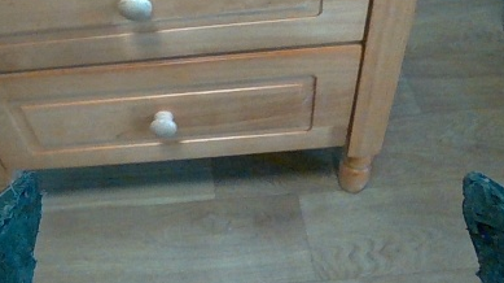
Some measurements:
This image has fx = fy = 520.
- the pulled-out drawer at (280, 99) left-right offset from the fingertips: Right by 68 mm.
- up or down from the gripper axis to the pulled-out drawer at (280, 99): Down.
